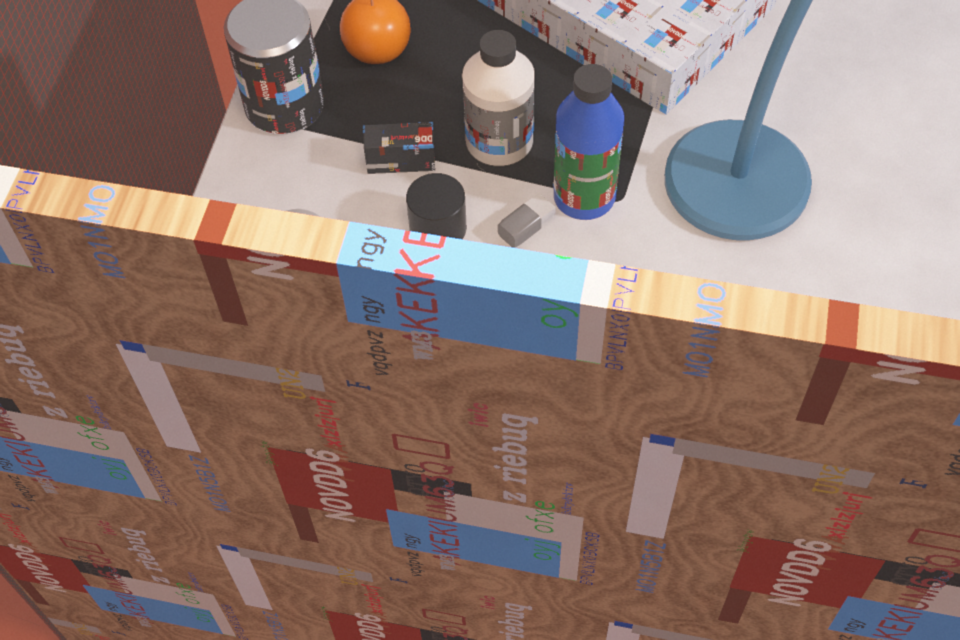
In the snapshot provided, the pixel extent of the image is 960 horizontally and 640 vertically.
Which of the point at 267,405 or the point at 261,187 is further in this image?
the point at 261,187

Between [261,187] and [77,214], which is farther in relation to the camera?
[261,187]

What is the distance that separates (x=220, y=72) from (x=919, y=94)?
4.733 ft

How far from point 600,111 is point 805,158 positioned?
0.225 m

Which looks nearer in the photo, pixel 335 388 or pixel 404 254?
pixel 404 254

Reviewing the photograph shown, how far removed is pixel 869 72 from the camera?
4.081 feet

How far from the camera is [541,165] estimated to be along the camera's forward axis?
1.195 m

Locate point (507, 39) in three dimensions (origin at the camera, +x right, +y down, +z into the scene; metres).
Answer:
(0.023, -0.232, 1.108)

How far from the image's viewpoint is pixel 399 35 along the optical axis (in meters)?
1.225

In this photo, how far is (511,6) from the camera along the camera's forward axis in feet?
4.166

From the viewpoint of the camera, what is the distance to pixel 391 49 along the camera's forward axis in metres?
1.228

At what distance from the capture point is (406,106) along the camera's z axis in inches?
48.59

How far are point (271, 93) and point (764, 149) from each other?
43.4cm

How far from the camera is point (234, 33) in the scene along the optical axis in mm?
1137

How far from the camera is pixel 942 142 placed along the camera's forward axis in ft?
3.933

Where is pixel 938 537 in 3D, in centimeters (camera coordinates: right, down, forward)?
(20.9, 9.9, 60.9)

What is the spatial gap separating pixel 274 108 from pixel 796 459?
2.397 feet

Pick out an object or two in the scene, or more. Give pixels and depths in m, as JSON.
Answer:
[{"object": "box", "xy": [399, 148], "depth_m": 1.164}, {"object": "can", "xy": [275, 64], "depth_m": 1.137}]
